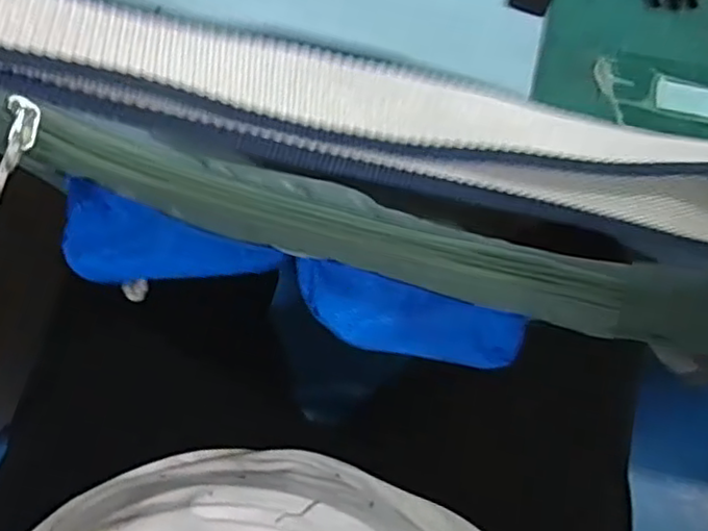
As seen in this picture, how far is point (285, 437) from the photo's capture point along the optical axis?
1.993ft

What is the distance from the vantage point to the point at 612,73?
419mm

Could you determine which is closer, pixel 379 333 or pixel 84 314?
pixel 379 333

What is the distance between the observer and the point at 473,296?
397 mm

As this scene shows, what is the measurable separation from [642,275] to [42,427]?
0.483 meters

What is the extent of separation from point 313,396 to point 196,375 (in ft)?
0.359

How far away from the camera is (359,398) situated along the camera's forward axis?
59.7 cm

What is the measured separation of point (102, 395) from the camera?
587 mm

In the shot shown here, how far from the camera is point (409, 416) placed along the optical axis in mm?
586

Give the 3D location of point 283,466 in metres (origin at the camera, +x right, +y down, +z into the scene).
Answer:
(-0.051, 0.142, 0.480)

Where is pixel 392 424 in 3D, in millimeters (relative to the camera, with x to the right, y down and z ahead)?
(31, 135, 590)

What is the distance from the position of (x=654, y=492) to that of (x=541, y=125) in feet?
3.104

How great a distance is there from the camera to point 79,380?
581 millimetres

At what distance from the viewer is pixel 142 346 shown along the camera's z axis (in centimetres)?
60.0

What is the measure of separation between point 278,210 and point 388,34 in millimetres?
162

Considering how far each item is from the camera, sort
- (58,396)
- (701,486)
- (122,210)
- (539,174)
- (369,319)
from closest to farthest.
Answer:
1. (539,174)
2. (122,210)
3. (369,319)
4. (58,396)
5. (701,486)

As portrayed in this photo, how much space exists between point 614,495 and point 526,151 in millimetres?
398

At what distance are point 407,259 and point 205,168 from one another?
12.4 centimetres

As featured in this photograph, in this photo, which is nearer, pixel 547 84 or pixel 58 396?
pixel 547 84

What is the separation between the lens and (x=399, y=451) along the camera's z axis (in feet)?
1.923

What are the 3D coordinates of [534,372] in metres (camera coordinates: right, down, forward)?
(0.149, 0.088, 0.584)

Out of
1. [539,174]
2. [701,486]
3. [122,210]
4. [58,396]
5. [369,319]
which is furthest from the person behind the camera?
[701,486]

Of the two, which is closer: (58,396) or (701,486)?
(58,396)
